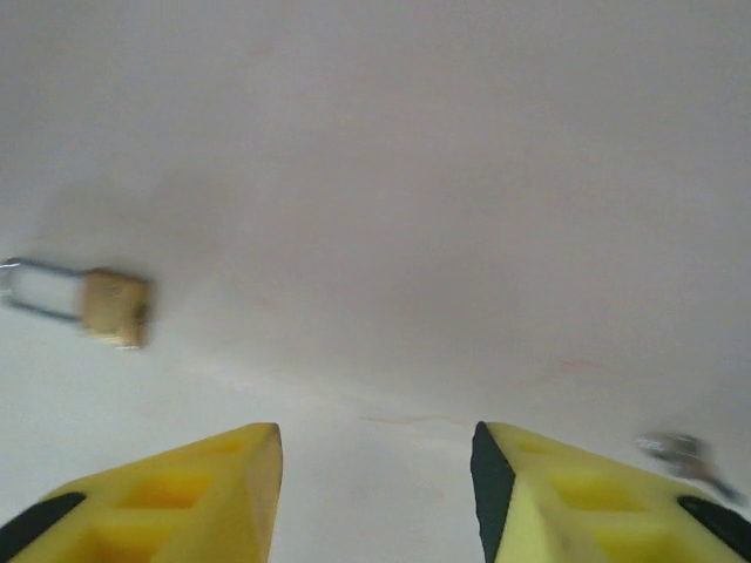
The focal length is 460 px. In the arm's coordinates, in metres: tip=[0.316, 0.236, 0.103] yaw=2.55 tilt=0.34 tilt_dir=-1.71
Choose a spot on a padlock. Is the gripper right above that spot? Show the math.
Padlock: at (115, 298)
Where the gripper would land: (414, 331)
Offset right in the image ≈ -0.120 m
Offset up in the image ≈ 0.012 m
Image right, in the arm's axes = (cos(yaw), sin(yaw)) = (cos(2.55), sin(2.55)) = (-0.830, 0.558)
Image up, in the arm's axes = (-sin(yaw), cos(yaw)) = (-0.558, -0.830)
Move = offset right · image right + offset up · image up = -0.120 · (-0.830, 0.558) + 0.012 · (-0.558, -0.830) = (0.093, -0.077) m
Goal = tip + move = (0.316, 0.236) + (0.093, -0.077) = (0.409, 0.159) m
Length of the move = √(0.093² + (-0.077)²) = 0.121 m
Lined up (within 0.02 m)? 0.121 ≥ 0.02, so no
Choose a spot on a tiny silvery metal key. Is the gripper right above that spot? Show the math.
Tiny silvery metal key: at (687, 456)
Where the gripper would land: (414, 331)
Offset right in the image ≈ 0.103 m
Offset up in the image ≈ -0.044 m
Image right, in the arm's axes = (cos(yaw), sin(yaw)) = (cos(2.55), sin(2.55)) = (-0.830, 0.558)
Image up, in the arm's axes = (-sin(yaw), cos(yaw)) = (-0.558, -0.830)
Move = offset right · image right + offset up · image up = 0.103 · (-0.830, 0.558) + (-0.044) · (-0.558, -0.830) = (-0.061, 0.094) m
Goal = tip + move = (0.316, 0.236) + (-0.061, 0.094) = (0.255, 0.330) m
Length of the move = √((-0.061)² + 0.094²) = 0.112 m
Lined up (within 0.02 m)? 0.112 ≥ 0.02, so no
